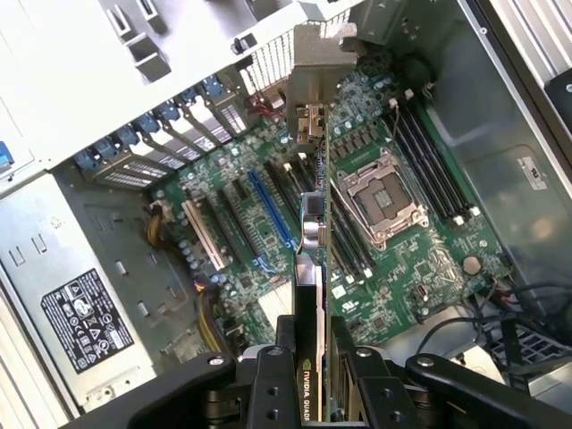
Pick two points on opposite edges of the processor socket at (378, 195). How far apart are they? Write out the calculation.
Physical size ≈ 8.3 cm
Edge pixels: (363, 167), (399, 232)
Size in the image = √((399 − 363)² + (232 − 167)²) = 74 px
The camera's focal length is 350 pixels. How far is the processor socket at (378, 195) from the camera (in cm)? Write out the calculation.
Distance = focal length × physical size ÷ size in the image = 350 × 8.3 ÷ 74 = 39.3 cm
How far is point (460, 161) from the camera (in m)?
0.386
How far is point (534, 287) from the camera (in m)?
0.366
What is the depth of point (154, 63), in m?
0.397
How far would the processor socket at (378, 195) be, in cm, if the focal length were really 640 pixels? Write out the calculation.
Distance = focal length × physical size ÷ size in the image = 640 × 8.3 ÷ 74 = 71.8 cm
